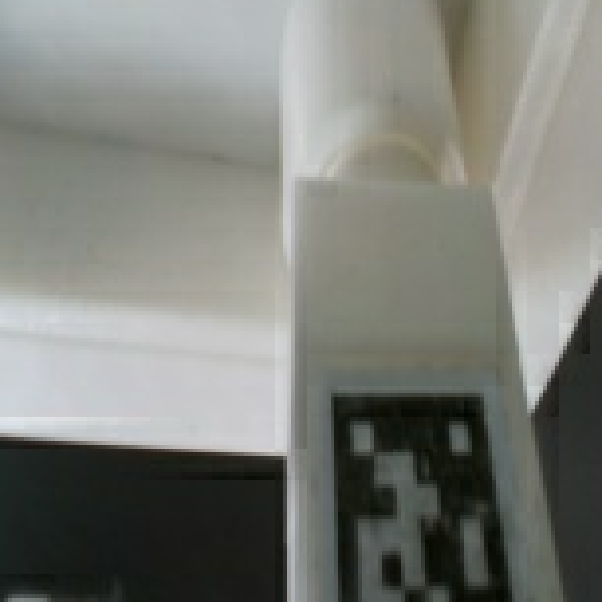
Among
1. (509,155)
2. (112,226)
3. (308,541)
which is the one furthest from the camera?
(112,226)

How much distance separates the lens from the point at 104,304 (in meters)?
0.120

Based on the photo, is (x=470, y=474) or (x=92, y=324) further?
(x=92, y=324)

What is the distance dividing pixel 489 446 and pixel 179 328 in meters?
0.066

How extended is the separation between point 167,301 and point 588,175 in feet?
0.258

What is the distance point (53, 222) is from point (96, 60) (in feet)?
0.064

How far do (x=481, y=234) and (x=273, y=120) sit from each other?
5.5 cm

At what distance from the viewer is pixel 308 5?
4.48 inches

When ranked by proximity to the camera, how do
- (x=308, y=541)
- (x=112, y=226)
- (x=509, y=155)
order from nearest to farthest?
(x=308, y=541), (x=509, y=155), (x=112, y=226)

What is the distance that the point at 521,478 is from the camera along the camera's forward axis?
0.076 meters

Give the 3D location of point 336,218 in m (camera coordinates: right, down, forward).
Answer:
(0.005, -0.007, 0.090)

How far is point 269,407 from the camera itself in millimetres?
136

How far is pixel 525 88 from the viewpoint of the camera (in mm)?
99

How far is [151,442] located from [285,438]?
30 millimetres

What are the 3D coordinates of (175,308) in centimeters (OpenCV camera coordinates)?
(-2.4, 0.1, 12.2)

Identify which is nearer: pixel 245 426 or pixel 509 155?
pixel 509 155

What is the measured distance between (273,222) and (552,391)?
10.0cm

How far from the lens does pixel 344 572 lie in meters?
0.071

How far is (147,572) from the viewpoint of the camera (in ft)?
0.747

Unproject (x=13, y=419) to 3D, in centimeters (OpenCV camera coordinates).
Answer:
(-6.0, 1.4, 13.5)

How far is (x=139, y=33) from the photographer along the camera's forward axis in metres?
0.123

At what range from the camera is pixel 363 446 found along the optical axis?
0.077m

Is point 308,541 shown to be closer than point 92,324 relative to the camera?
Yes
